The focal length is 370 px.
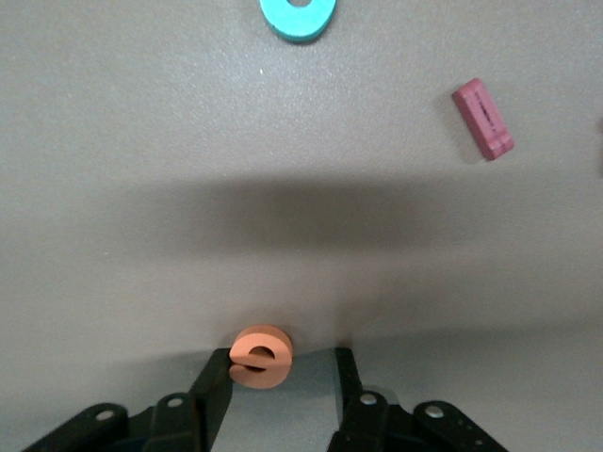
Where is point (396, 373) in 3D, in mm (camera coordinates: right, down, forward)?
(39, 62, 156)

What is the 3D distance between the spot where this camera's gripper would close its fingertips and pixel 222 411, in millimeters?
30

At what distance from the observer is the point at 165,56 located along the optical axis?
0.416ft

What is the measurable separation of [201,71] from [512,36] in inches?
4.31

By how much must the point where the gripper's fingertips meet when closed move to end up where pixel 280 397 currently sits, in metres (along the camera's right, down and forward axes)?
(0.000, 0.011, -0.006)

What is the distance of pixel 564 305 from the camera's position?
150 mm

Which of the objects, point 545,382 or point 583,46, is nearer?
point 583,46

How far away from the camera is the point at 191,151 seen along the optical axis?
5.29 inches

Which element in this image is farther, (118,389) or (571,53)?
(118,389)

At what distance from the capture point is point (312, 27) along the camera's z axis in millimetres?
119

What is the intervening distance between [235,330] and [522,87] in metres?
0.143

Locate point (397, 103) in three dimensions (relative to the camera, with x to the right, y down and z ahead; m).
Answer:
(0.033, -0.046, 0.131)

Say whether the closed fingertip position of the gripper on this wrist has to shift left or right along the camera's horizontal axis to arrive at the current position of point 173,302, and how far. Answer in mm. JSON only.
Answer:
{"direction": "left", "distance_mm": 43}

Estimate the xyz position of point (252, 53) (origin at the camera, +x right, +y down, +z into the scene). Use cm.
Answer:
(-1.8, -6.2, 12.7)

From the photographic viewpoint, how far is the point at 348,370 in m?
0.138

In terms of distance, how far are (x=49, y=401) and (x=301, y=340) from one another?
114mm

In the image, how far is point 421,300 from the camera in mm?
149

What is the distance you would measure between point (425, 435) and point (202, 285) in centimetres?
9.4

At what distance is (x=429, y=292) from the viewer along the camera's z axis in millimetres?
148

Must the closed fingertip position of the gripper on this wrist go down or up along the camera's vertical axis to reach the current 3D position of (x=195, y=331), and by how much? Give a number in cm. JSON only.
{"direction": "up", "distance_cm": 2.0}

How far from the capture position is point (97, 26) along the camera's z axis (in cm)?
12.4

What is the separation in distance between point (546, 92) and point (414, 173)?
5.5 centimetres

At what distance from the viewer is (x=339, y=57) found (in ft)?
0.418

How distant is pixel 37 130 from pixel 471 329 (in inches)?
7.31

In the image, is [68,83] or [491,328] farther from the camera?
[491,328]
